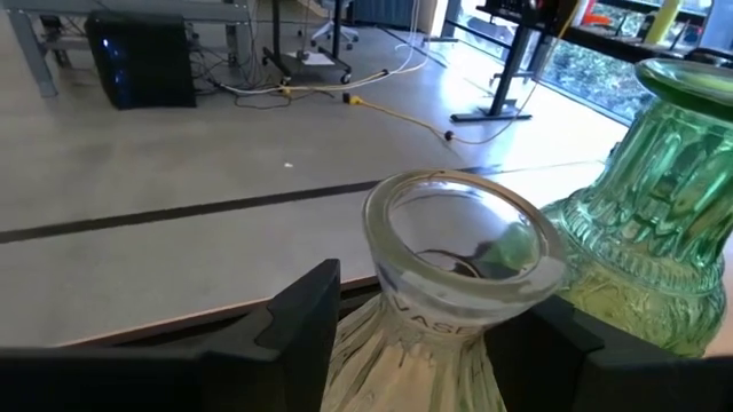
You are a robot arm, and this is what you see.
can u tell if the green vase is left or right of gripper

right

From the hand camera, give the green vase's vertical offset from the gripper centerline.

Move 15 millimeters up.

